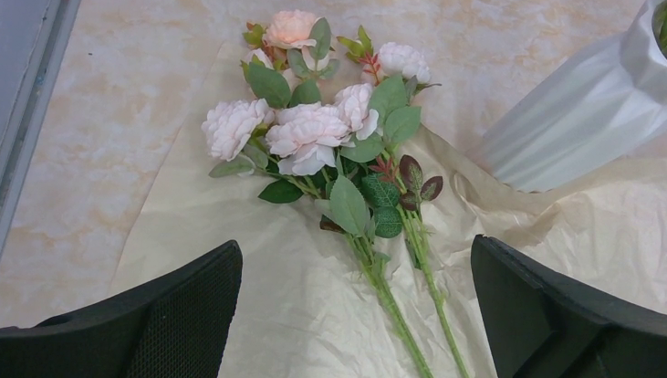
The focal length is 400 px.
What distance is point column 175, row 248 from the camera at? Round it.
Answer: approx. 37 cm
Tell me the distance between point column 125, row 223 and point column 175, row 248. Round it.
Answer: approx. 5 cm
Does point column 125, row 223 fall at a range of less than 26 cm from the camera?
Answer: no
What's the camera depth reading for point column 524, row 175? Round it.
Answer: approx. 33 cm
Guess how far point column 478, row 77 is from the lens. Round it.
Answer: approx. 47 cm
How far into the scene is point column 95, row 234, counting from the camera? Round it.
Answer: approx. 37 cm
Which one is closer up, point column 268, row 289 or point column 197, row 330?
Answer: point column 197, row 330
